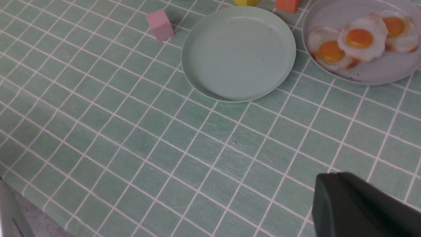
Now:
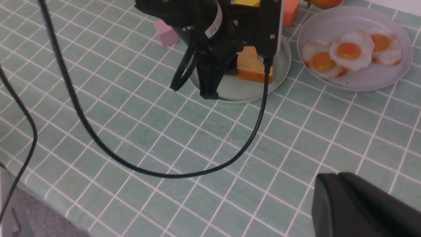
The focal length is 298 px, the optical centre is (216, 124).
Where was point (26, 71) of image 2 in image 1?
[18, 74]
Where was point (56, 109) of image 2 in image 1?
[49, 115]
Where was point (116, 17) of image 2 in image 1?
[107, 11]
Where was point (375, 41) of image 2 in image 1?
[388, 26]
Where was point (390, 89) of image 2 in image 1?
[406, 80]
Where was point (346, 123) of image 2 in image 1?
[357, 121]
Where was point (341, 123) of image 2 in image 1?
[352, 121]
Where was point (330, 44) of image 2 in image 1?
[339, 31]
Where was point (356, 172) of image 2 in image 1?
[369, 176]
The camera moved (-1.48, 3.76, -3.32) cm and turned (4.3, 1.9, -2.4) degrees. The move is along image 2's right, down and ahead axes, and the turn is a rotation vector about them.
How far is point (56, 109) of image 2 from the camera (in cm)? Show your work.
Match in image 1: (49, 115)
Lens distortion: small
Without the rotation = (49, 115) rotated by (-4.3, -1.9, 2.4) degrees = (36, 130)
Parallax in y = 130 − 109 = 21 px
Pixels from centre = 130 − 124 = 6 px
Depth = (focal length × move down − pixels from centre × move ahead) ÷ parallax = (298 × 3.76 − 6 × (-3.32)) ÷ 21 = (1120.48 − (-19.92)) ÷ 21 = 1140.4 ÷ 21 = 54.3 cm
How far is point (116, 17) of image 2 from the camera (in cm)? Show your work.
Match in image 1: (107, 11)
Lens distortion: small
Without the rotation = (107, 11) rotated by (-4.3, -1.9, 2.4) degrees = (103, 30)
Parallax in x = 103 − 116 = -13 px
Pixels from centre = 103 − 216 = -113 px
Depth = (focal length × move right − pixels from centre × move ahead) ÷ parallax = (298 × (-1.48) − (-113) × (-3.32)) ÷ (-13) = (-441.04 − 375.16) ÷ (-13) = -816.2 ÷ (-13) = 62.8 cm
